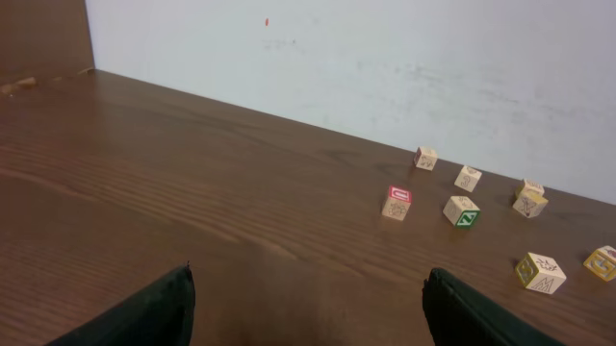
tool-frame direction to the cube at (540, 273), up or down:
Down.
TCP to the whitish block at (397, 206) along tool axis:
10.9in.
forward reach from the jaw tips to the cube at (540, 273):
7.3in.
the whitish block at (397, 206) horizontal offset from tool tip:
Right: 4.4in.
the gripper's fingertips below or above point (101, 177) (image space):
Below.
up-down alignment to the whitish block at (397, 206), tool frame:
Down: 5.8in.
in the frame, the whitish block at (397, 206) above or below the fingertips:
Above.
